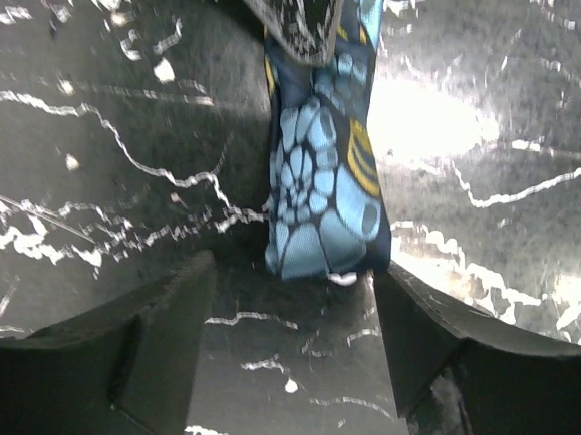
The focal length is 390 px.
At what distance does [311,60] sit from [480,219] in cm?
9.3

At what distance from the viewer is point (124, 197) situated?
15.1 cm

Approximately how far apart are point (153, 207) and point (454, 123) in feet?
0.398

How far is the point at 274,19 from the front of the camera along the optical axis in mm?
118

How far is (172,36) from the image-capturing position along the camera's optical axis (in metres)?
0.140

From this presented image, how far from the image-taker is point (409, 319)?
0.341ft

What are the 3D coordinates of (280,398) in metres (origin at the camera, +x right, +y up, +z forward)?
(-0.004, -0.079, 0.170)

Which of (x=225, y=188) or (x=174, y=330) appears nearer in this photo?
(x=174, y=330)

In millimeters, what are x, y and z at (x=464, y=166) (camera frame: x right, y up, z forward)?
(69, 20, 154)

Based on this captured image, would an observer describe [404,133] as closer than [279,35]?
No

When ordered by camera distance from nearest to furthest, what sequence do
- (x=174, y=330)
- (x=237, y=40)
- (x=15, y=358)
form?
(x=15, y=358)
(x=174, y=330)
(x=237, y=40)

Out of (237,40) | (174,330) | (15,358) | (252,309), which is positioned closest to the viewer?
(15,358)

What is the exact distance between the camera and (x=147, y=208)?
5.97 inches

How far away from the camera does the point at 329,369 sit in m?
0.168

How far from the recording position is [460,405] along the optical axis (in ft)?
0.238

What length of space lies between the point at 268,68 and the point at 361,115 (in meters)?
0.039

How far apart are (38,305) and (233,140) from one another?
10.2cm

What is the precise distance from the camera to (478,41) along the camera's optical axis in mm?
145

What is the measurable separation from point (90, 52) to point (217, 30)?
0.151ft

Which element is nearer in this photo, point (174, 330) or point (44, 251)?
point (174, 330)

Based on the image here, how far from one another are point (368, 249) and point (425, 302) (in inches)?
0.89

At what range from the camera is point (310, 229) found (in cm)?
11.7

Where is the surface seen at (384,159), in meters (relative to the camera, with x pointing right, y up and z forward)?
(0.037, 0.023, 0.152)
